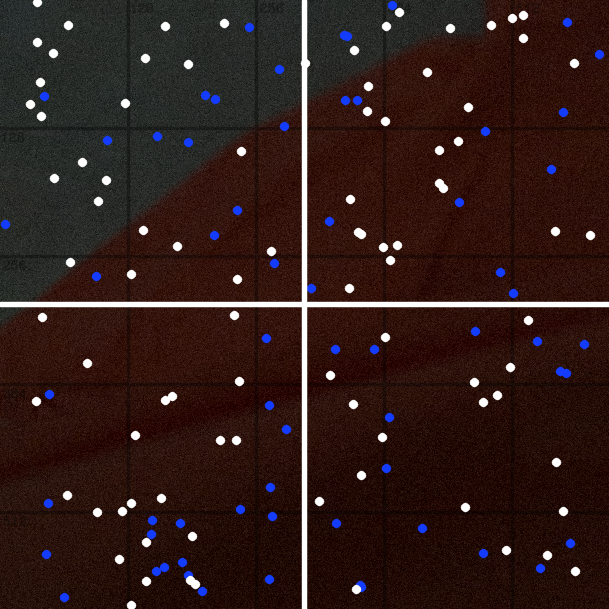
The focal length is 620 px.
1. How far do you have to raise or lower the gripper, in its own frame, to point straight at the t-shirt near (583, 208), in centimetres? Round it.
3 cm up
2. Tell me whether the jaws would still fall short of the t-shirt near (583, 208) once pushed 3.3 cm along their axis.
Yes
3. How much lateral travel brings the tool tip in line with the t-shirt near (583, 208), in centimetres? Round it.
6 cm right
